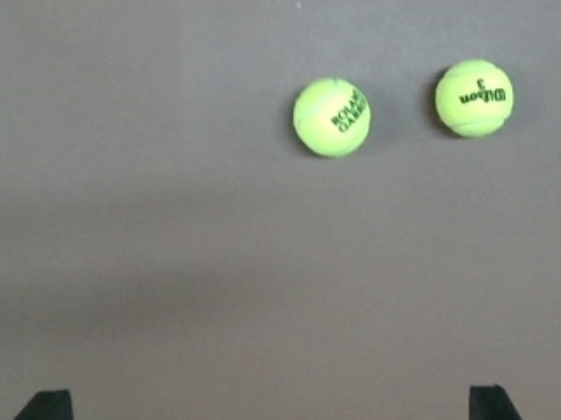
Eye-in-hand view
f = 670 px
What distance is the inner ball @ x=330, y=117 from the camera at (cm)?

56.1 centimeters

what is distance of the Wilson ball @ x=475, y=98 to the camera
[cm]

55.9 centimeters

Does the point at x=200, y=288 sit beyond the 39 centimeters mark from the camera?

yes

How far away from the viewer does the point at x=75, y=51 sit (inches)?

24.0 inches

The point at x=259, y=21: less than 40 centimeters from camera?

no

